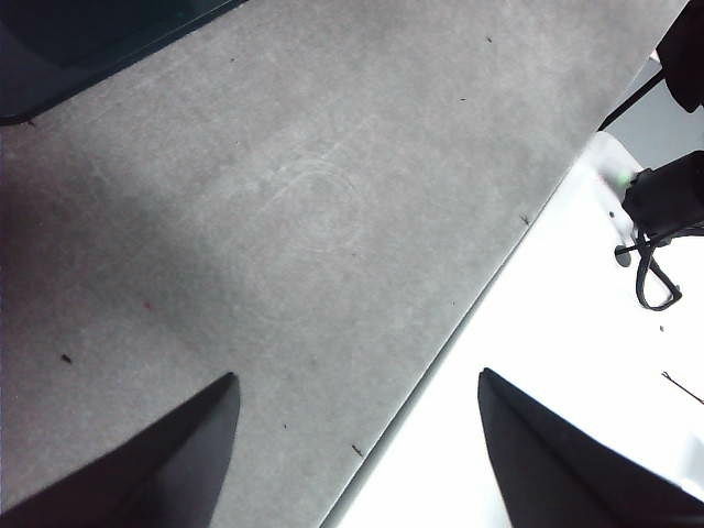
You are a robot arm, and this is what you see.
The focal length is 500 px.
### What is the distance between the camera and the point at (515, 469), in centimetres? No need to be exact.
about 10 centimetres

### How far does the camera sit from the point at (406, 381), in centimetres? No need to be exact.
about 32 centimetres

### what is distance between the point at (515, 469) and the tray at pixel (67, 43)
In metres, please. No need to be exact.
about 0.30 metres

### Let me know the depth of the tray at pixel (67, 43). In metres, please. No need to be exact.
about 0.27 metres

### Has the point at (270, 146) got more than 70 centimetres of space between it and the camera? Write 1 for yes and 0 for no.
0

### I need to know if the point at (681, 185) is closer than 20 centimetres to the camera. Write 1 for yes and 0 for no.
0

